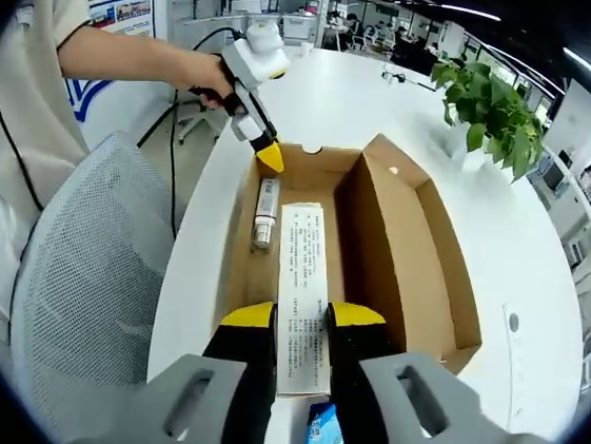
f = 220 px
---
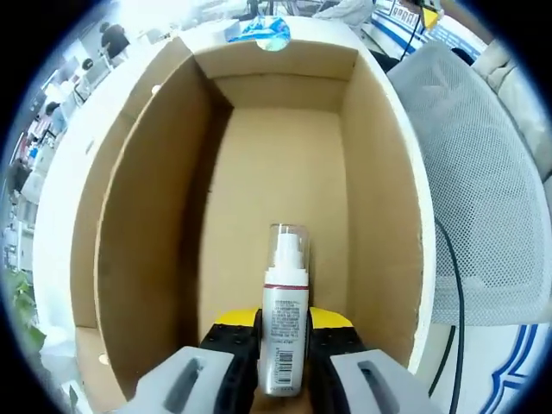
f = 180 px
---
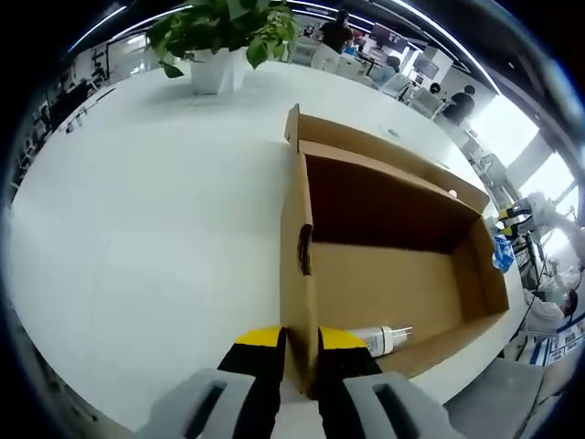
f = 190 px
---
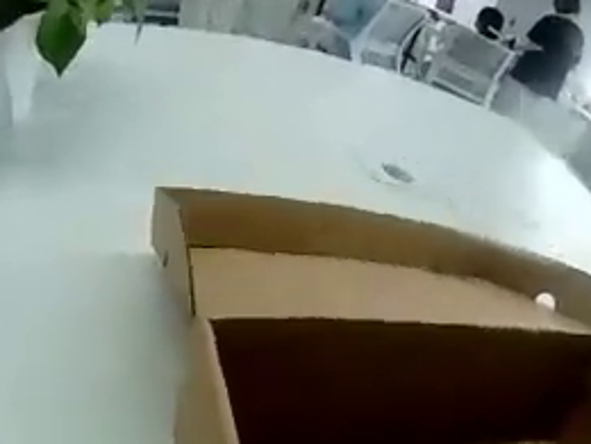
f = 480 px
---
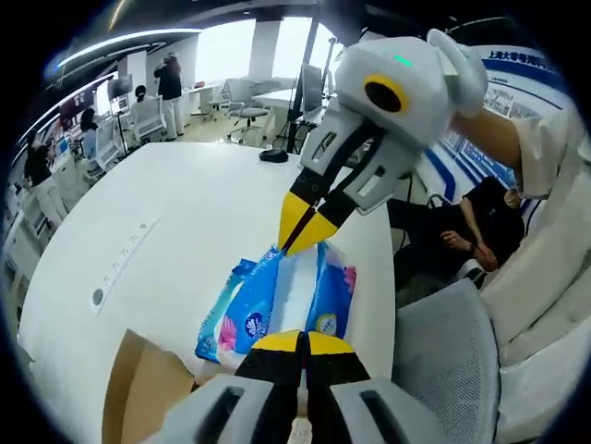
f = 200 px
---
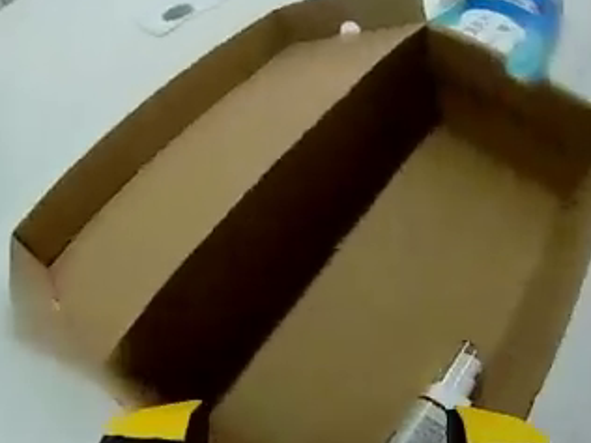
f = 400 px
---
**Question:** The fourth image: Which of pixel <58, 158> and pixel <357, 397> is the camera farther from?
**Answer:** Farther: pixel <58, 158>

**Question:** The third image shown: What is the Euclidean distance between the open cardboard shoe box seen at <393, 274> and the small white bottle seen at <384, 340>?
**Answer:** 9.2 cm or so.

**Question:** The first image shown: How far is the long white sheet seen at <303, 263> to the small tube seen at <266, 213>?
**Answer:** I get 18.1 cm.

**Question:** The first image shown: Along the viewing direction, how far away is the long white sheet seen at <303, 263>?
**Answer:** Approximately 12.6 cm.

